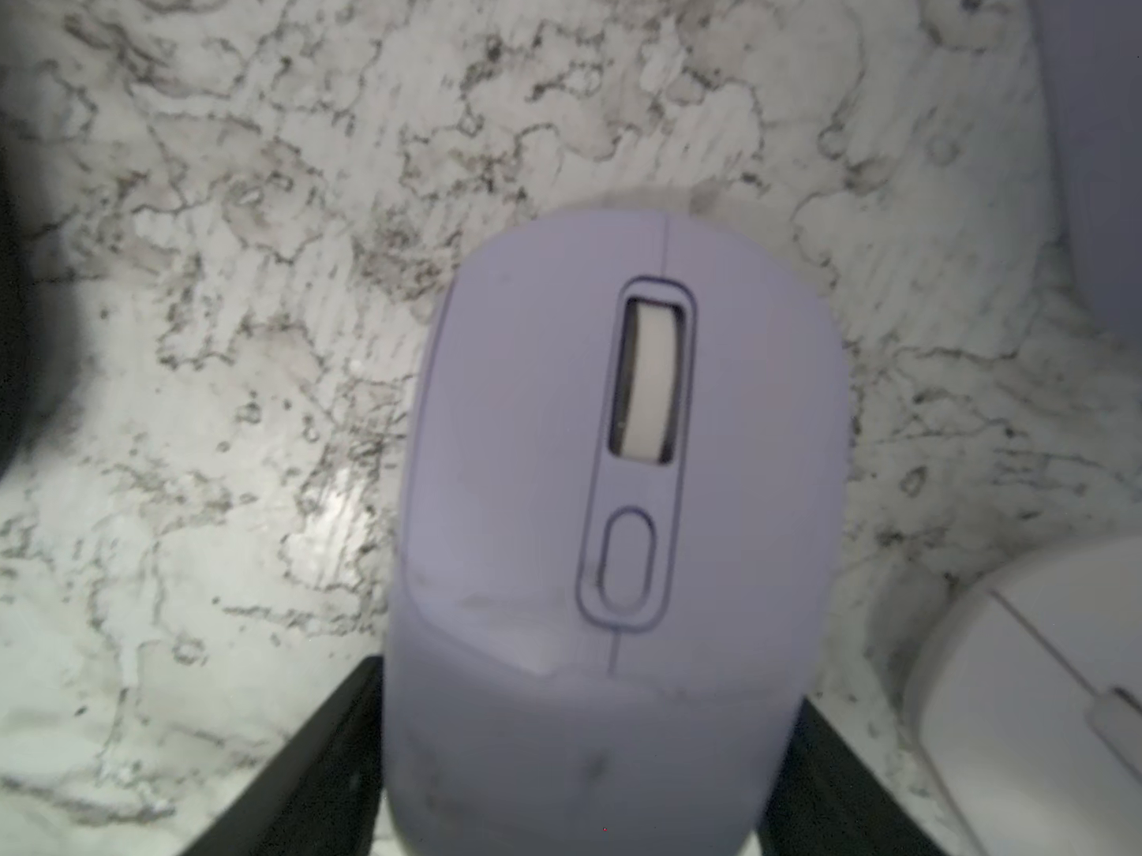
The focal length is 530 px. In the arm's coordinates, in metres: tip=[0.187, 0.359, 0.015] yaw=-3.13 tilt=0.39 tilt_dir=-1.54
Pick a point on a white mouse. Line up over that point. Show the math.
White mouse: at (1128, 723)
Going straight down, the gripper lands at: (575, 687)
Offset right in the image ≈ 0.078 m
Offset up in the image ≈ 0.009 m, after correcting for the viewing angle (in raw pixels, the point is below the landing spot)
Image right, in the arm's axes = (cos(yaw), sin(yaw)) = (cos(-3.13), sin(-3.13)) = (-1.000, -0.012)
Image up, in the arm's axes = (-sin(yaw), cos(yaw)) = (0.012, -1.000)
Move = offset right × image right + offset up × image up = 0.078 × (-1.000, -0.012) + 0.009 × (0.012, -1.000) = (-0.078, -0.010) m
Target = tip + move = (0.187, 0.359) + (-0.078, -0.010) = (0.109, 0.349) m
Distance to move = √((-0.078)² + (-0.010)²) = 0.079 m
Lined up to begin with (within 0.02 m)? 0.079 ≥ 0.02, so no
